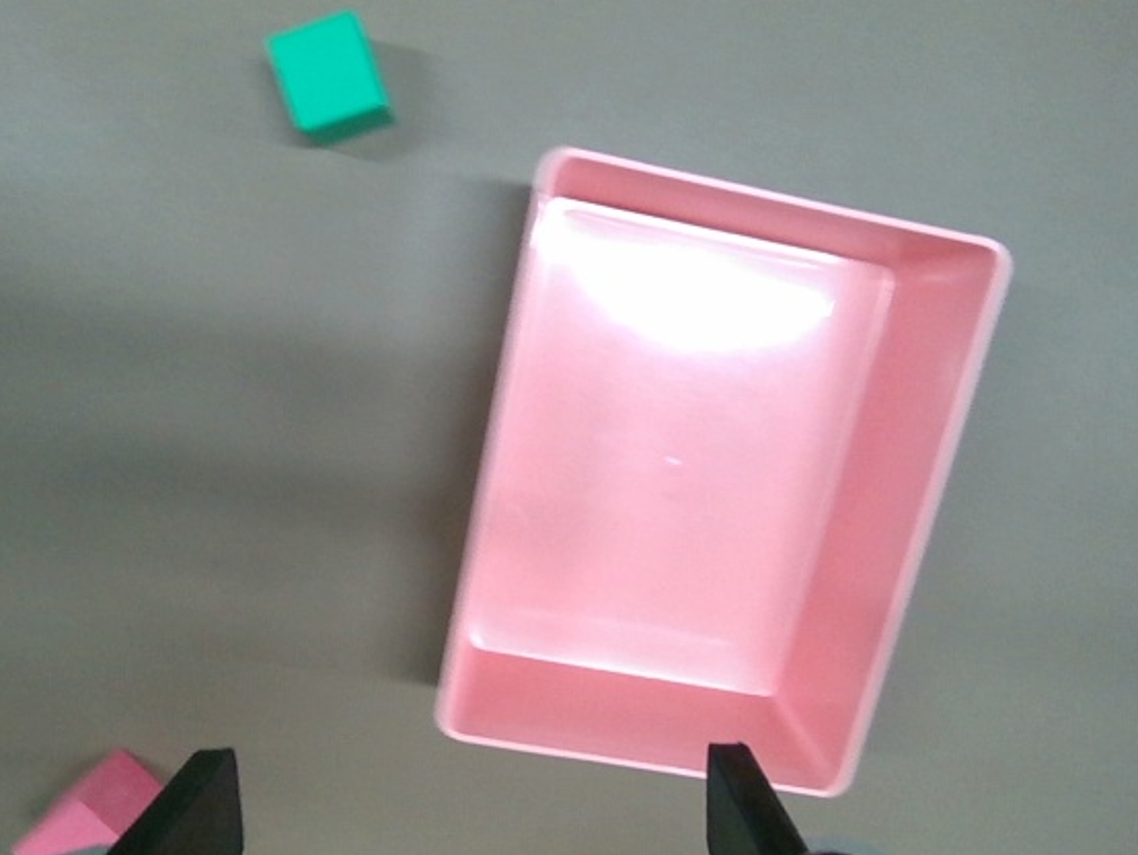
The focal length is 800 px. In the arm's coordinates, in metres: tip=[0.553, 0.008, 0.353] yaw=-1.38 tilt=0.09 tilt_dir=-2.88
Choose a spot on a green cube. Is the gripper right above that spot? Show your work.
Green cube: pixel (331, 89)
Where the gripper would land: (500, 449)
Gap right in the picture ≈ -0.086 m
Gap up in the picture ≈ 0.205 m
Picture right, in the arm's axes = (cos(yaw), sin(yaw)) = (cos(-1.38), sin(-1.38)) = (0.190, -0.982)
Picture up, in the arm's axes = (-sin(yaw), cos(yaw)) = (0.982, 0.190)
Move = gap right * picture right + gap up * picture up = -0.086 * (0.190, -0.982) + 0.205 * (0.982, 0.190) = (0.185, 0.123) m
New position = tip + move = (0.553, 0.008) + (0.185, 0.123) = (0.738, 0.131) m
Length of the move = sqrt(0.185^2 + 0.123^2) = 0.222 m
Lined up (within 0.02 m)? 0.222 >= 0.02, so no
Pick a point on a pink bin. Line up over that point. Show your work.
Pink bin: pixel (738, 373)
Where the gripper would land: (500, 449)
Gap right in the picture ≈ 0.152 m
Gap up in the picture ≈ 0.047 m
Picture right, in the arm's axes = (cos(yaw), sin(yaw)) = (cos(-1.38), sin(-1.38)) = (0.190, -0.982)
Picture up, in the arm's axes = (-sin(yaw), cos(yaw)) = (0.982, 0.190)
Move = gap right * picture right + gap up * picture up = 0.152 * (0.190, -0.982) + 0.047 * (0.982, 0.190) = (0.075, -0.140) m
New position = tip + move = (0.553, 0.008) + (0.075, -0.140) = (0.628, -0.132) m
Length of the move = sqrt(0.075^2 + (-0.140)^2) = 0.159 m
Lined up before the move (within 0.02 m)? 0.159 >= 0.02, so no
